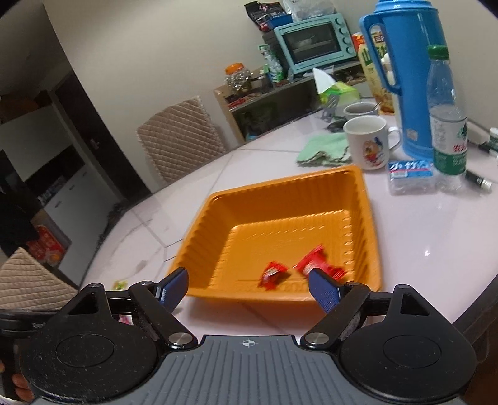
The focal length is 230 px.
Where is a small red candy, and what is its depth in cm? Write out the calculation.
Pixel: (274, 272)
Opposite edges: (264, 287), (280, 263)
Apparent size = √((280 − 264)² + (287 − 263)²) = 29 px
True size ≈ 3.9 cm
Distance from the camera = focal length × true size ÷ apparent size = 230 × 3.9 ÷ 29 = 30.9 cm
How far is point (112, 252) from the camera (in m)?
0.589
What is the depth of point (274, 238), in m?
0.372
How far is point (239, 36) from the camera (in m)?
1.144
